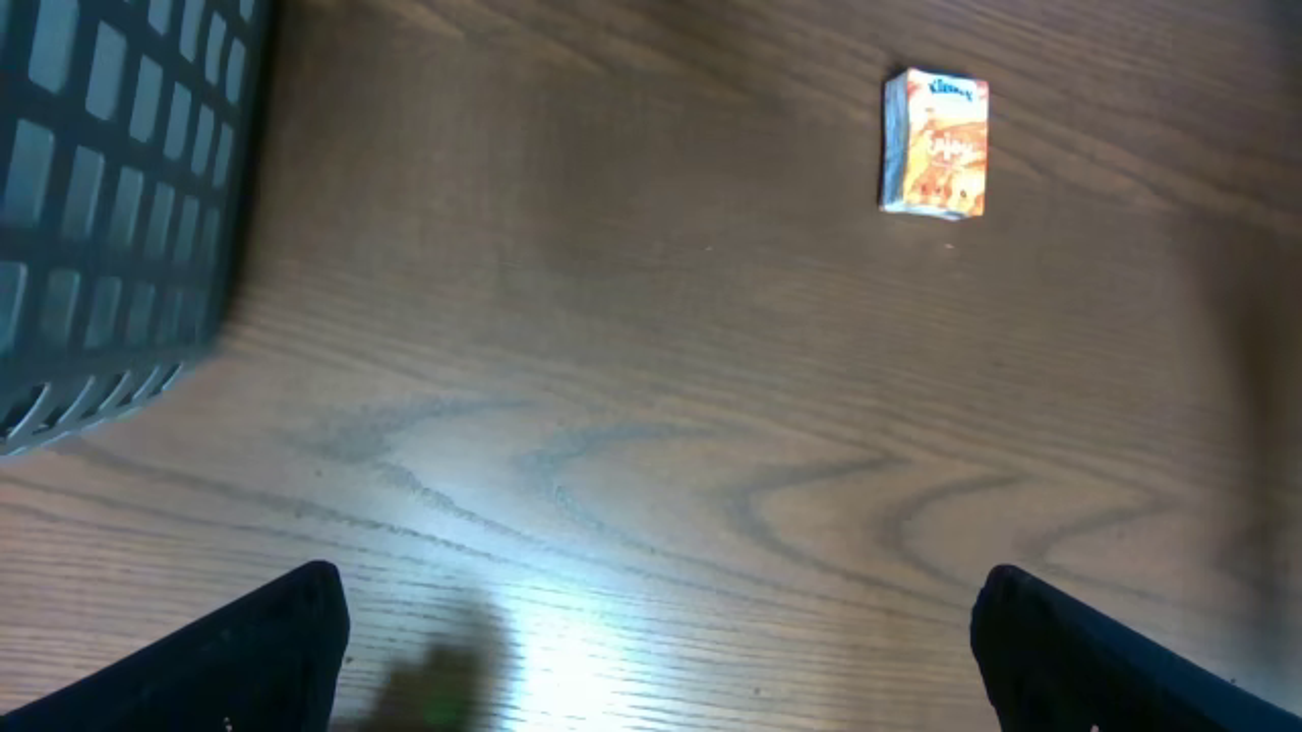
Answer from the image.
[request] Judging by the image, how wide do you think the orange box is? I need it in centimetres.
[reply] To fit around the orange box, the fingers should spread 5.7 cm.
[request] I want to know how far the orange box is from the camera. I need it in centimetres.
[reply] The orange box lies at roughly 35.5 cm from the camera.
